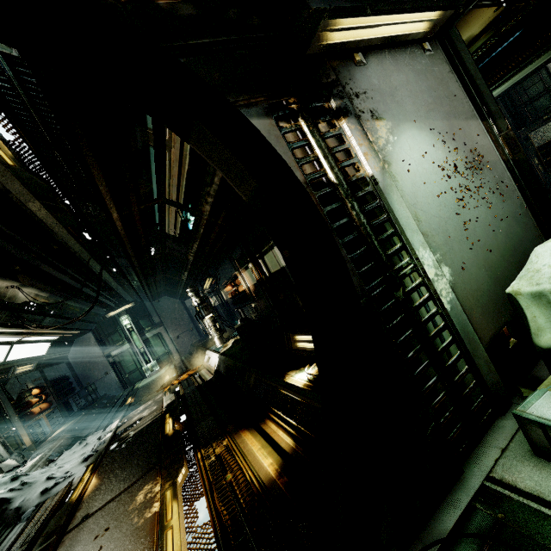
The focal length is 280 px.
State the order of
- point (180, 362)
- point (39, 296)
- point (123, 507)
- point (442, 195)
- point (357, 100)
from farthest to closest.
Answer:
point (180, 362)
point (39, 296)
point (123, 507)
point (442, 195)
point (357, 100)

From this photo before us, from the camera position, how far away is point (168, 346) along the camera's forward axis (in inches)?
699

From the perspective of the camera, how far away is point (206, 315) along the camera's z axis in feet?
31.2

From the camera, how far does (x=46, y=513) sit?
482 cm

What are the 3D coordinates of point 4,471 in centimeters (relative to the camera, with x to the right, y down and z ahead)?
(-752, 544, 766)

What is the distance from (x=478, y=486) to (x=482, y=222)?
2.07 meters

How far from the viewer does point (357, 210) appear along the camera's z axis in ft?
6.57

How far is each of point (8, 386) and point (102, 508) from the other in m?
8.91

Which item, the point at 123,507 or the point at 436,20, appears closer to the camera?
the point at 436,20

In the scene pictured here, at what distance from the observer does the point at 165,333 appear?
1784cm

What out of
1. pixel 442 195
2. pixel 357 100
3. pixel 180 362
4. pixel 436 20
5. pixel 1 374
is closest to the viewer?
pixel 357 100

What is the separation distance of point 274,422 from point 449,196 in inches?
131

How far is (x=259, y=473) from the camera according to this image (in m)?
2.94

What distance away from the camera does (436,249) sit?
222 cm

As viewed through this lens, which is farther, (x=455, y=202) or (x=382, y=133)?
(x=455, y=202)

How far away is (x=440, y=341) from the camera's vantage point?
205cm

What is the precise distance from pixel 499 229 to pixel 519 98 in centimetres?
1208

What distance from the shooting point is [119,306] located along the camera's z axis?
1686 cm

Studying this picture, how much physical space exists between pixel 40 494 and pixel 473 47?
11.8 m

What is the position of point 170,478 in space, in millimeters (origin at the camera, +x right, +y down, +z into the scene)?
(-1424, 2737, 3719)

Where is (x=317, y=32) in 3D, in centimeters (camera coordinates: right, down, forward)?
(31, -178, 202)

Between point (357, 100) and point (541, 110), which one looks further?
point (541, 110)

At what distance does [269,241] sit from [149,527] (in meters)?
5.06
